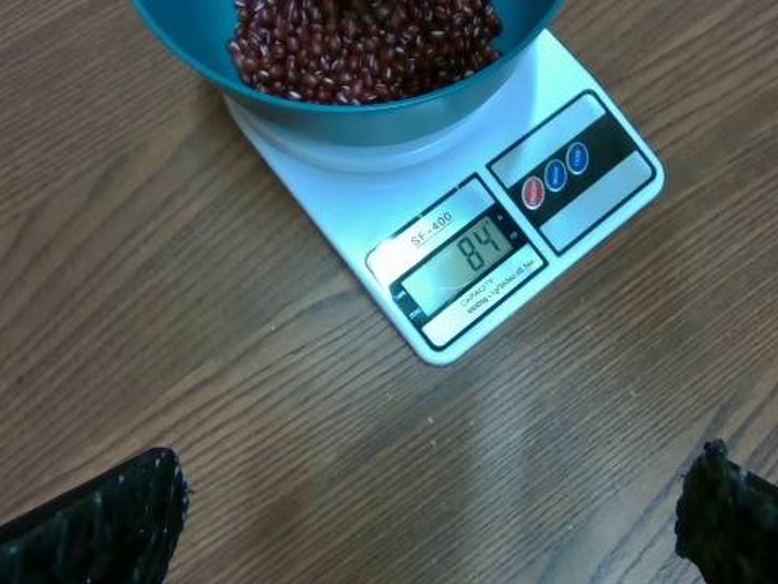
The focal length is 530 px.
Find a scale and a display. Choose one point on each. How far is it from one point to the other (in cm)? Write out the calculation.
Scale: pixel (461, 213), depth ≈ 24.7 cm
Display: pixel (475, 250), depth ≈ 24.6 cm
Difference across the image ≈ 1.9 cm
Depth difference = 24.7 - 24.6 = 0.1 cm
Total distance = sqrt(difference across the image^2 + depth difference^2) = sqrt(1.9^2 + 0.1^2) = 1.9 cm
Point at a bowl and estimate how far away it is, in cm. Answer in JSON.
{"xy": [396, 124], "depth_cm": 18.7}
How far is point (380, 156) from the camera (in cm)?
23.1
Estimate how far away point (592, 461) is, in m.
0.247
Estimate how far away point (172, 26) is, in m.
0.186
